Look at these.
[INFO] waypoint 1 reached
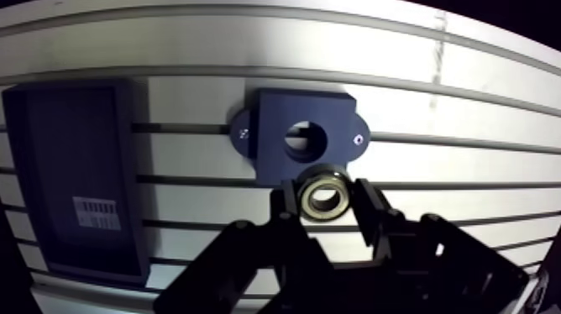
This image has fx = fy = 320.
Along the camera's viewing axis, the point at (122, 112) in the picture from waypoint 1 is 23.5 centimetres out.
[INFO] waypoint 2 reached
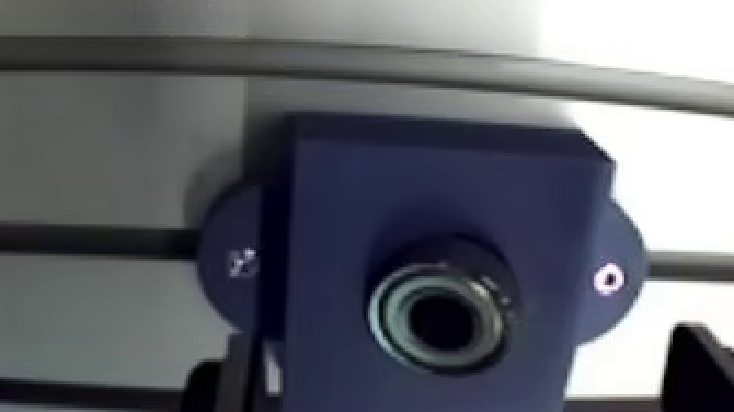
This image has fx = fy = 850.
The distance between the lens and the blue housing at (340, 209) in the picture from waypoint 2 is 18.9 centimetres.
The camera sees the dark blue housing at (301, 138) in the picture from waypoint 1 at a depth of 27.6 centimetres.
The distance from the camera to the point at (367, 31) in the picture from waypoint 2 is 19.8 centimetres.
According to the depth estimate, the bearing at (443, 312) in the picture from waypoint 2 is 19.7 centimetres from the camera.
